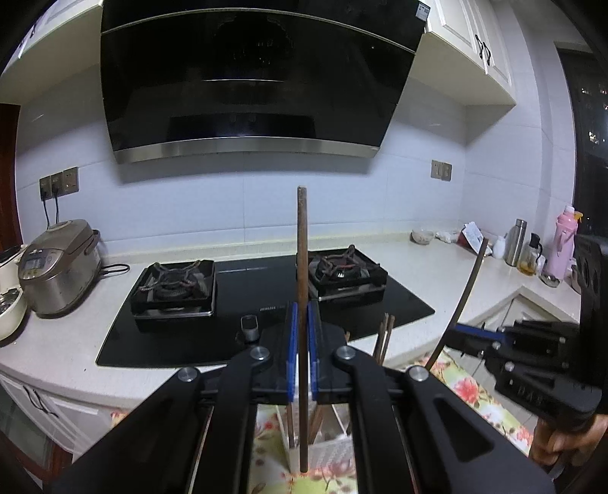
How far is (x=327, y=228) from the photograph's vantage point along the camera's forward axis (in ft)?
3.11

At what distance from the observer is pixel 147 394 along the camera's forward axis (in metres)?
0.27

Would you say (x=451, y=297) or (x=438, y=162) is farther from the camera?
(x=438, y=162)

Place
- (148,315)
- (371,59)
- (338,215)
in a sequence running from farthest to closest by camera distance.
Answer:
1. (338,215)
2. (371,59)
3. (148,315)

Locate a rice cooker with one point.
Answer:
(57, 266)

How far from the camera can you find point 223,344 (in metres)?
0.41

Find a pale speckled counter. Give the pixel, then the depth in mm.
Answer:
(418, 266), 799 mm

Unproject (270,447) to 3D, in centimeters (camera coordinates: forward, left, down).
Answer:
(29.8, 5.7, 34.3)

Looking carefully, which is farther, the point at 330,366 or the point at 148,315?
the point at 148,315

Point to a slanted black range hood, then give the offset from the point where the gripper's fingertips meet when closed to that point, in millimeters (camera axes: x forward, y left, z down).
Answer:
[251, 76], offset (350, 136, -492)

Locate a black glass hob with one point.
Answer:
[243, 300]

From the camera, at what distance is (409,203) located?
3.394ft

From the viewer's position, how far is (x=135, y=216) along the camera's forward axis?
68.6cm

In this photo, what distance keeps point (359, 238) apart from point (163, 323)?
820mm

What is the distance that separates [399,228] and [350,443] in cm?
100.1

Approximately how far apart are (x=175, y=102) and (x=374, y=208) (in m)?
0.86

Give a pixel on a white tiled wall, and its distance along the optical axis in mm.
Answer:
(228,205), 793 mm

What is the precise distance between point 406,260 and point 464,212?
0.70 m

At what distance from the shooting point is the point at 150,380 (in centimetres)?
30.2

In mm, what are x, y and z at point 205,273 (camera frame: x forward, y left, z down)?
(593, 266, 62)

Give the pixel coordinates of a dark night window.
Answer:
(589,114)

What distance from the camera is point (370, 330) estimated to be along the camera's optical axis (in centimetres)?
47.3

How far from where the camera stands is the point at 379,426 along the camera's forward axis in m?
0.05
